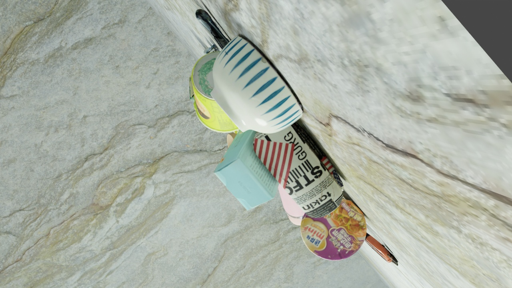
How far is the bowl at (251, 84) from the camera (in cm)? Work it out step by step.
Edges: (222, 49), (287, 127)
Physical size ≈ 11.5 cm
Size in the image = √((287 - 222)² + (127 - 49)²) = 102 px
Focal length ≈ 370 px
Depth = focal length × physical size / size in the image = 370 × 11.5 / 102 = 41.7 cm
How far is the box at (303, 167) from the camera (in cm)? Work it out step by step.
Edges: (256, 132), (324, 216)
Physical size ≈ 15.1 cm
Size in the image = √((324 - 256)² + (216 - 132)²) = 108 px
Depth = focal length × physical size / size in the image = 370 × 15.1 / 108 = 51.7 cm
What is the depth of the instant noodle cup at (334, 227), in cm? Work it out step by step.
Edges: (305, 245), (365, 219)
Physical size ≈ 11.9 cm
Size in the image = √((365 - 305)² + (245 - 219)²) = 65 px
Depth = focal length × physical size / size in the image = 370 × 11.9 / 65 = 67.7 cm
